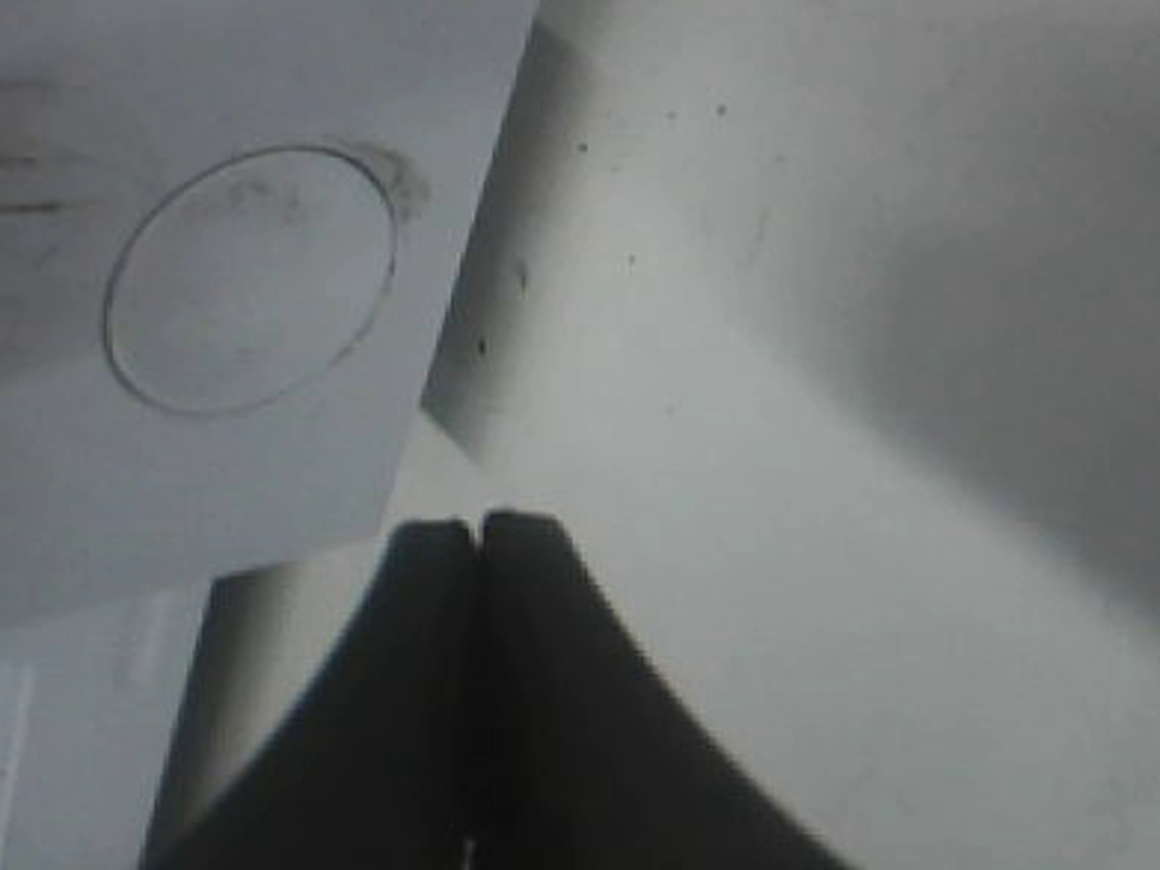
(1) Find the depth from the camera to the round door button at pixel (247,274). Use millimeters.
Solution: 162 mm
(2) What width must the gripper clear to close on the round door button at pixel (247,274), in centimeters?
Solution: 3.5 cm
